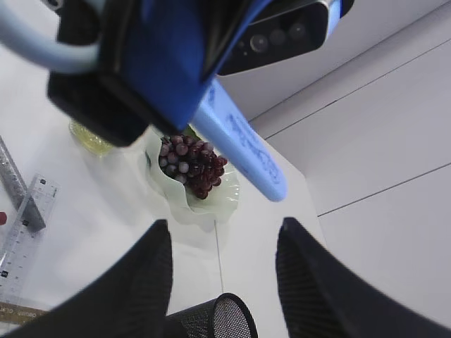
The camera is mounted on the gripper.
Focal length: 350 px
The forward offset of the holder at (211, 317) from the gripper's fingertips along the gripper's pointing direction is 5.9 inches.
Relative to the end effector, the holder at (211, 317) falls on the left.
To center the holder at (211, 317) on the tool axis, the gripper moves 0.4 inches to the left and 8.5 inches down.
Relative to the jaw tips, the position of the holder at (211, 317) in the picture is lower.
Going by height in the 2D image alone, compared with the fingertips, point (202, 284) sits lower.
